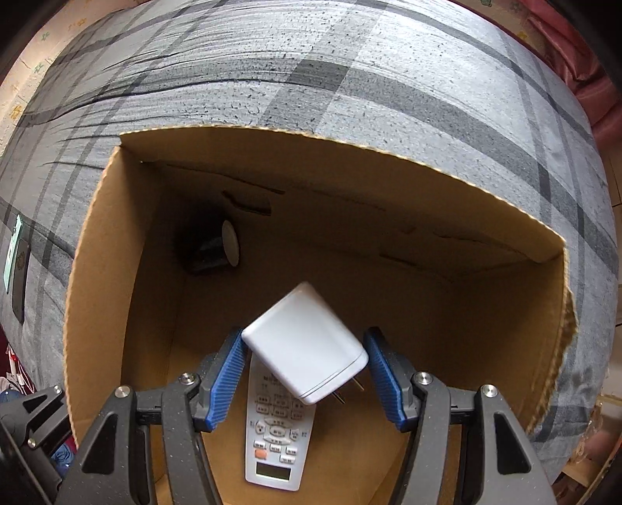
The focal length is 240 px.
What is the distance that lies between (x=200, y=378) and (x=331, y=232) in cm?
10.5

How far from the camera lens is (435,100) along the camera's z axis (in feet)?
0.62

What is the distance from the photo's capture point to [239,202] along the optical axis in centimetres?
13.4

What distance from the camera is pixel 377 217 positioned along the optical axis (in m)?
0.11

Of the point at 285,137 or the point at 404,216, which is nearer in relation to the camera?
the point at 285,137

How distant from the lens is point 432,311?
16.5cm

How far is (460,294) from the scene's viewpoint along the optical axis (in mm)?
148

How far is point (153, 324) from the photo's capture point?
5.56 inches

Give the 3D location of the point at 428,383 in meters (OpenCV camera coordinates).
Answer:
(0.044, 0.041, 0.072)

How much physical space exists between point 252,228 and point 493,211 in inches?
5.96

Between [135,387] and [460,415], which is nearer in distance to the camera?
[460,415]

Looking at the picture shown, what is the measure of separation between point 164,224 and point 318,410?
0.17 meters

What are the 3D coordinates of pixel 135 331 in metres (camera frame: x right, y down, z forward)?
(-0.108, 0.039, 0.119)

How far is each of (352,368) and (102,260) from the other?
0.13 meters

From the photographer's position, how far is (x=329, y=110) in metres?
0.19

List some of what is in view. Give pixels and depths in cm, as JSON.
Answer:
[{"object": "black cylinder", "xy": [216, 248], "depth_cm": 14.7}, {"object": "grey plaid cover", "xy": [350, 78], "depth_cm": 19.2}, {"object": "white remote", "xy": [278, 434], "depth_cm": 13.9}, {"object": "white plug-in charger", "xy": [305, 345], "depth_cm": 10.2}]

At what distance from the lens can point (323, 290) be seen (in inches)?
6.69

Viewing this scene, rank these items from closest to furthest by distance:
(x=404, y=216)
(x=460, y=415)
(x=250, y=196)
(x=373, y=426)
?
(x=460, y=415)
(x=404, y=216)
(x=250, y=196)
(x=373, y=426)
